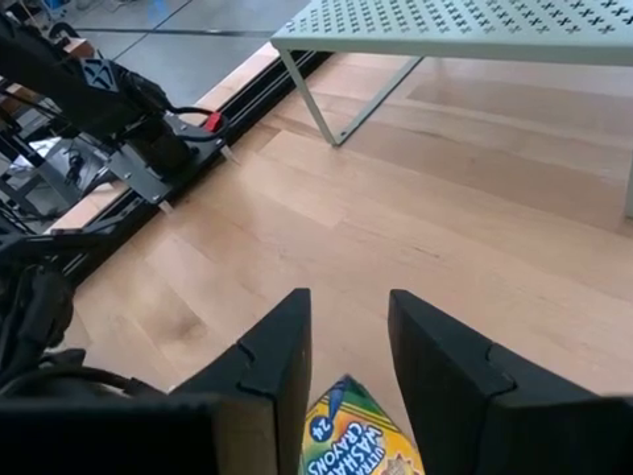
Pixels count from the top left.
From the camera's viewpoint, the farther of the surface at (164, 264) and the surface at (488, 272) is the surface at (164, 264).
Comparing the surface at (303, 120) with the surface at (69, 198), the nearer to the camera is the surface at (303, 120).
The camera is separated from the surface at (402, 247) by 36.0 centimeters.
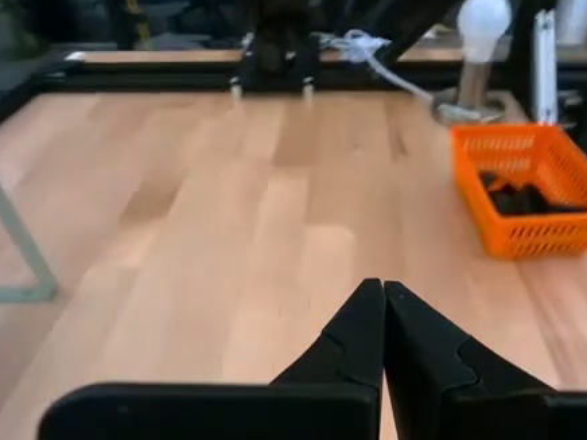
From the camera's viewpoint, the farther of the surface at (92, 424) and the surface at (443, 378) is the surface at (443, 378).
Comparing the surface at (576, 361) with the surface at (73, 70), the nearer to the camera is the surface at (576, 361).
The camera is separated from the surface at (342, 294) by 38.3 centimeters.
